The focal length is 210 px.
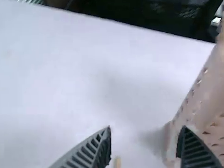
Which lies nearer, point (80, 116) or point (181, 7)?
point (80, 116)

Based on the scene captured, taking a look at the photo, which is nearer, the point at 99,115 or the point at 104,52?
the point at 99,115

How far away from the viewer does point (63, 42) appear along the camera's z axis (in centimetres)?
39.5

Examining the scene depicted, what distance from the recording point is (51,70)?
1.135 feet

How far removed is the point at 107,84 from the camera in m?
0.337

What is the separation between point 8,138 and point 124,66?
0.687 feet

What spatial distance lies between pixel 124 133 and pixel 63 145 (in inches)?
3.19

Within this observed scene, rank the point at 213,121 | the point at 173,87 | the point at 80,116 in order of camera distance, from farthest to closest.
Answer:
the point at 173,87, the point at 80,116, the point at 213,121

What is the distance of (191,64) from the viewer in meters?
0.395

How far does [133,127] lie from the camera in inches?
11.35

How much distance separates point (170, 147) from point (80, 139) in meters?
0.114

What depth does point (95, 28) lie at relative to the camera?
0.437 m

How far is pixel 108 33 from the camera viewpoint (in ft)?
1.410

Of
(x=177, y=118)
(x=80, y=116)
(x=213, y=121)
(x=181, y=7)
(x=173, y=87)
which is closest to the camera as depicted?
(x=213, y=121)

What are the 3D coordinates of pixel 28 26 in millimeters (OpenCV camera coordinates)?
(-159, -109, 415)

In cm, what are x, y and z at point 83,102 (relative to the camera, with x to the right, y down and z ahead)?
(-4.3, 2.8, 30.8)

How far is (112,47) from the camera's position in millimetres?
402

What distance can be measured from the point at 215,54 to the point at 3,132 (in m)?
0.255

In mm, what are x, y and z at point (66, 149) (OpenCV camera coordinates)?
(-56, 81, 258)

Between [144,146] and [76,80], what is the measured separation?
0.483ft

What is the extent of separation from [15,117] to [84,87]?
0.104 metres

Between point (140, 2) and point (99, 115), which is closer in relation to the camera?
point (99, 115)

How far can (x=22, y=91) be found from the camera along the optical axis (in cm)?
31.0
